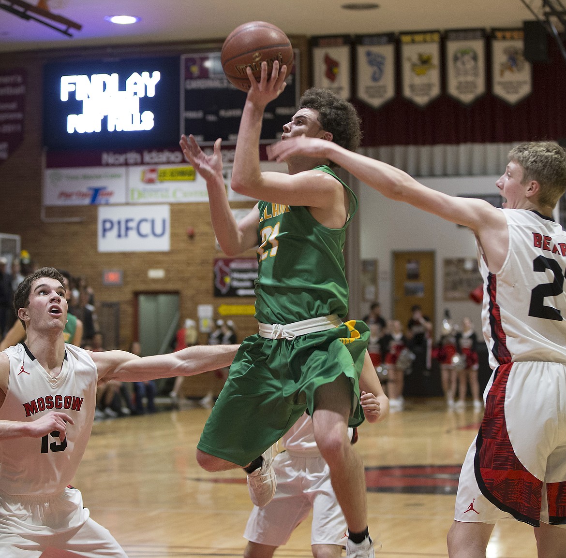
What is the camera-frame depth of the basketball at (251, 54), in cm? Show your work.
Opposite edges: (220, 56), (293, 56)
Actual size across the line of sight ≈ 28.7 cm
Size in the image = 293 − 220 = 73 px
Focal length ≈ 820 px
Depth = focal length × actual size ÷ size in the image = 820 × 28.7 ÷ 73 = 322.4 cm
